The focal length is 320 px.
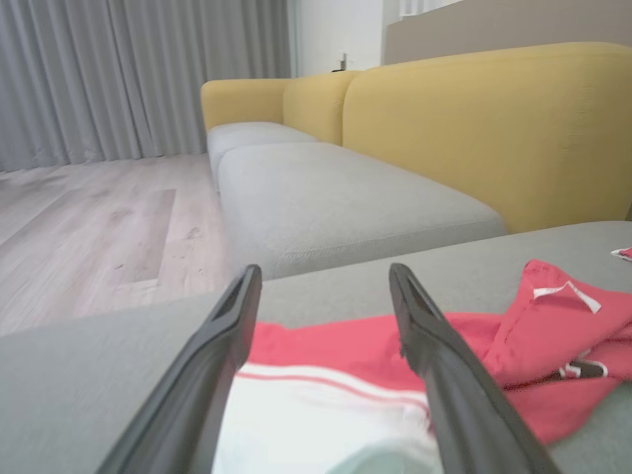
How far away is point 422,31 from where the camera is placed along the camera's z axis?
1.415 m

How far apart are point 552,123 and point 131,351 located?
2.607ft

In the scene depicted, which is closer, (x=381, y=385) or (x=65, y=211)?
(x=381, y=385)

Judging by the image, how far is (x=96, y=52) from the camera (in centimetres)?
281.4

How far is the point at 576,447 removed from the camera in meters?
0.181

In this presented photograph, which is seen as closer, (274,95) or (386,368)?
(386,368)

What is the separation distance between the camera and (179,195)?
2.014m

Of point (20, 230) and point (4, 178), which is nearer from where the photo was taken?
point (20, 230)

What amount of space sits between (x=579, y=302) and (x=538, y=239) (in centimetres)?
24.1

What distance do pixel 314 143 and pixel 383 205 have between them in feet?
2.968

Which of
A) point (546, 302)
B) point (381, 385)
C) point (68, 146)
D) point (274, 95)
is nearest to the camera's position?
point (381, 385)

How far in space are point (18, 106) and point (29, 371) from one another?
142.12 inches

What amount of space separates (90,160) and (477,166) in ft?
11.338

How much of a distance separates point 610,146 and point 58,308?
1485mm

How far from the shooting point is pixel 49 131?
289.4 centimetres

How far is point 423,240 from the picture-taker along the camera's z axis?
62.2 centimetres

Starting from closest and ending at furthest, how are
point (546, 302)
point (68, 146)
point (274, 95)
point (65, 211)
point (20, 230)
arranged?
point (546, 302) < point (20, 230) < point (65, 211) < point (274, 95) < point (68, 146)

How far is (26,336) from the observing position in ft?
1.020

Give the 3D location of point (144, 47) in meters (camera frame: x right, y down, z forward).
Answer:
(-1.525, -1.694, 2.916)

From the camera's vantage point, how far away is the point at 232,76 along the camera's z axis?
3239mm

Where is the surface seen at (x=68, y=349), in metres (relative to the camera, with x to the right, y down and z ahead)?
(-0.228, 0.104, 0.291)

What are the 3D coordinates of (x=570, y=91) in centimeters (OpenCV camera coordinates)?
(48.8, -28.1, 59.8)

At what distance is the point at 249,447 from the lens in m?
0.175
